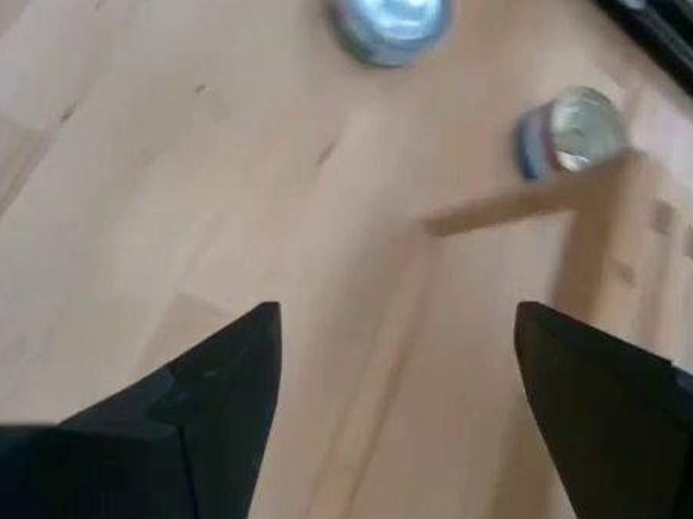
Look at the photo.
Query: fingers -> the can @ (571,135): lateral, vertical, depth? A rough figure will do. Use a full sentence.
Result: To touch the can @ (571,135), the robot must shift its gripper 0.16 m to the right, 0.00 m up and 0.29 m forward.
